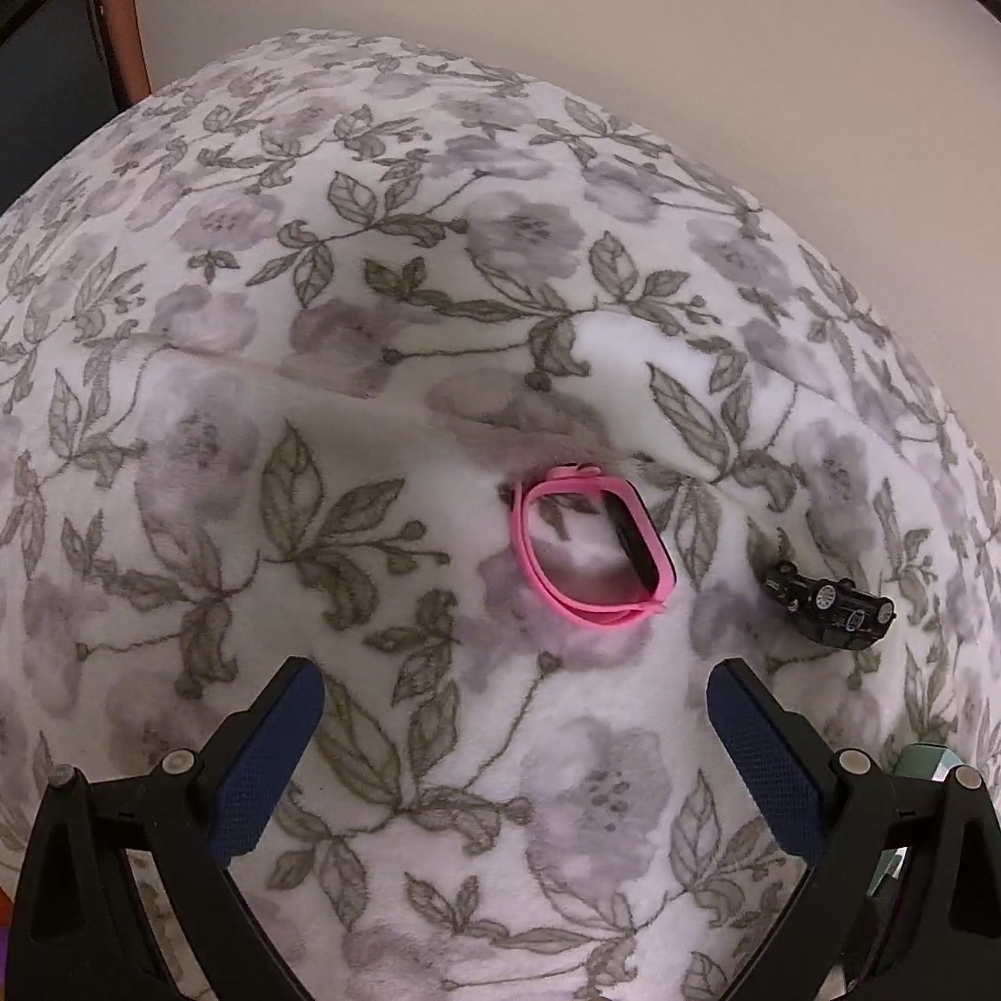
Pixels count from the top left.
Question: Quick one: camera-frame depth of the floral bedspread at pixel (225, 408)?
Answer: approximately 16.0 centimeters

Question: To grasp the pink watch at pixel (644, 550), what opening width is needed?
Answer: approximately 4.9 centimeters

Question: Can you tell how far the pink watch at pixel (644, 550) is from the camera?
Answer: approximately 16.5 centimeters

